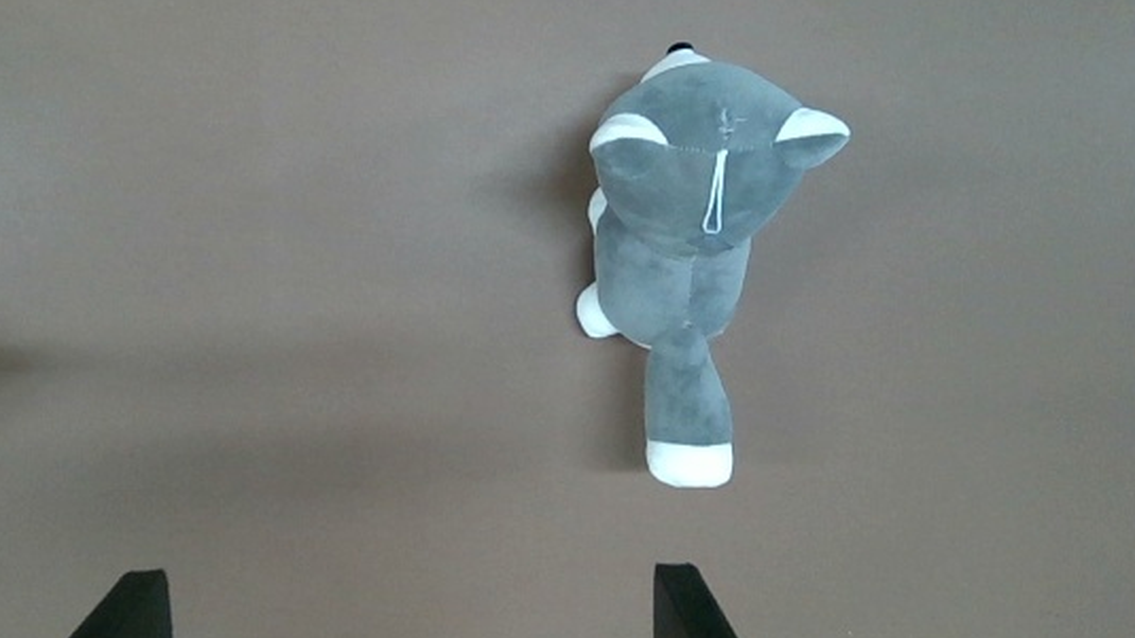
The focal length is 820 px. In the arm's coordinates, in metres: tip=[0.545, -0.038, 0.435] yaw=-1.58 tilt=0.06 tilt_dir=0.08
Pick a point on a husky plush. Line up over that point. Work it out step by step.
Husky plush: pixel (701, 151)
Where the gripper would land: (450, 328)
Error right in the picture: about 0.138 m
Error up in the picture: about 0.112 m
Picture right, in the arm's axes = (cos(yaw), sin(yaw)) = (cos(-1.58), sin(-1.58)) = (-0.009, -1.000)
Picture up, in the arm's axes = (-sin(yaw), cos(yaw)) = (1.000, -0.009)
Move = error right * picture right + error up * picture up = 0.138 * (-0.009, -1.000) + 0.112 * (1.000, -0.009) = (0.111, -0.139) m
Target = tip + move = (0.545, -0.038) + (0.111, -0.139) = (0.656, -0.177) m
Distance to move = sqrt(0.111^2 + (-0.139)^2) = 0.178 m
Lined up already (within 0.02 m)? 0.178 >= 0.02, so no
